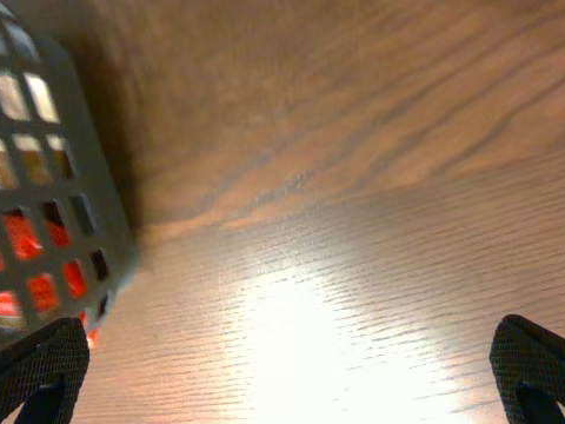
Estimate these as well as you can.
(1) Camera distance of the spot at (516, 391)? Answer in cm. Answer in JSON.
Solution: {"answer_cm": 8.1}
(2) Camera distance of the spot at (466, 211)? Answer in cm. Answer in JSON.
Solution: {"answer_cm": 22.3}
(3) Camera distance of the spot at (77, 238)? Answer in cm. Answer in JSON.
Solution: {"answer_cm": 22.3}
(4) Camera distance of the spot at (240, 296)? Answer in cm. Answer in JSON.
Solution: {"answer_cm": 27.5}
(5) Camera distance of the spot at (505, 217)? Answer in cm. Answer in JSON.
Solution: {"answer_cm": 21.8}
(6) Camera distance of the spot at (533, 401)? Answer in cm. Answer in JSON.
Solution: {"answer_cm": 7.8}
